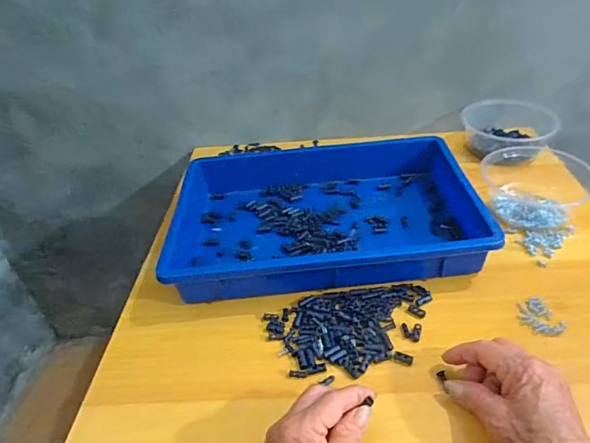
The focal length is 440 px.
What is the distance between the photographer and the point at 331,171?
26.92 inches

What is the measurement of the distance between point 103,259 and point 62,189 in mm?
212

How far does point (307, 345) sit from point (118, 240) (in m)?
0.755

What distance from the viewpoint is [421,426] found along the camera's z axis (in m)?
0.373

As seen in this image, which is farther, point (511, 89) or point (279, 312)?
point (511, 89)

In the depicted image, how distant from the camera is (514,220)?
1.820 feet

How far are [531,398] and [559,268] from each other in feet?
0.735

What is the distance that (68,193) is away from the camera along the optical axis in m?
0.984

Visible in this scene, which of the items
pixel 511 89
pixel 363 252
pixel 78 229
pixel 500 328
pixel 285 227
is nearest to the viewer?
pixel 500 328

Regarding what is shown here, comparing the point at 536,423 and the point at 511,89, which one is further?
the point at 511,89

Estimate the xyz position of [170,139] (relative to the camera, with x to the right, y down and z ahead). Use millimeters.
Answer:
(-236, -156, 870)

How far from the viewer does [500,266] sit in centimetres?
50.9

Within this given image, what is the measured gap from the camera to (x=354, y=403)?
1.147 feet

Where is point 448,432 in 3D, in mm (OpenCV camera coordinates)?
(129, 177, 365)

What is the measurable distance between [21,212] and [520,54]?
41.00 inches

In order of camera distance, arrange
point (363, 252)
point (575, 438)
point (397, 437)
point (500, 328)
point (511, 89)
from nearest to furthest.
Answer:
1. point (575, 438)
2. point (397, 437)
3. point (500, 328)
4. point (363, 252)
5. point (511, 89)

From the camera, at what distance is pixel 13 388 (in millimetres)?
1059

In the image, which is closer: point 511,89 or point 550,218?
point 550,218

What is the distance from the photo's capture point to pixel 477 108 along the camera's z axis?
736 mm

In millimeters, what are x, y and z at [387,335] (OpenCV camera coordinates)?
(94, 115, 443)

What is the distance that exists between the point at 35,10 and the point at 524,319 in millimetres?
825

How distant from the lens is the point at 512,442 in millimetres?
318

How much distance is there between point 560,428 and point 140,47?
0.771 meters
